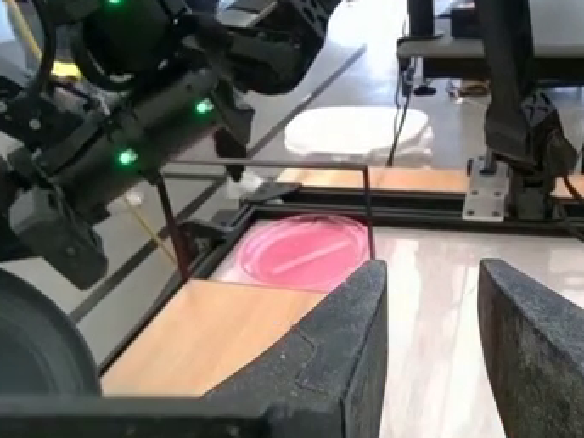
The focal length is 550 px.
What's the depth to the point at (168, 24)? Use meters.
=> Looks like 0.352 metres.
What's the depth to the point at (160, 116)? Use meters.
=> Looks like 0.370 metres.
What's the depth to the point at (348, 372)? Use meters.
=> Looks like 0.064 metres.
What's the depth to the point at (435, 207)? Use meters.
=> Looks like 0.716 metres.
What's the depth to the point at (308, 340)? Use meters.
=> Looks like 0.074 metres.
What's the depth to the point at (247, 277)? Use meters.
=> Looks like 0.656 metres.
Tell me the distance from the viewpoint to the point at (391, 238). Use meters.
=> The depth is 0.680 metres.
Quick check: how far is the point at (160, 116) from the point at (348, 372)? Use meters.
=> Straight line: 0.329 metres.
